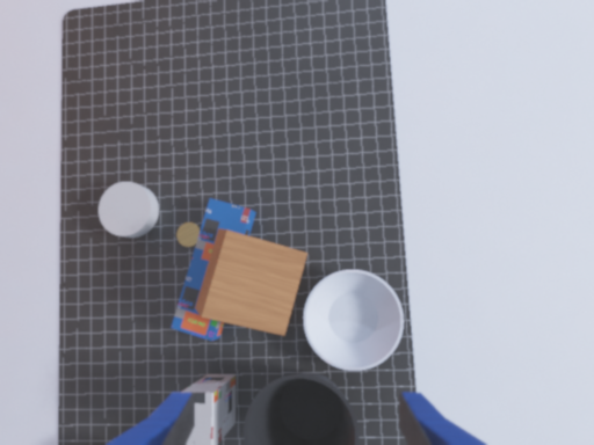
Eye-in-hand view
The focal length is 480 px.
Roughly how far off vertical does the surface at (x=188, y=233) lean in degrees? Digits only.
90
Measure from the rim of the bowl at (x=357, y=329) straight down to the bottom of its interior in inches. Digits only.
0.9
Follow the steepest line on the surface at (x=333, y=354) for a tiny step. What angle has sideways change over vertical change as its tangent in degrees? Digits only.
38
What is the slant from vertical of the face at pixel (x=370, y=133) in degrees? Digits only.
90
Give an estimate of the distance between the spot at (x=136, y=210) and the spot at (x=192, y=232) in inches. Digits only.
2.2
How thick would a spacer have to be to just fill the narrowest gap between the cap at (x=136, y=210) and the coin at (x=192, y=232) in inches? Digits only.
1.0
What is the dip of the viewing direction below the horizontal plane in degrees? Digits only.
80
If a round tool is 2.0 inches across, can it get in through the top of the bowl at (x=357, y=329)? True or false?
true
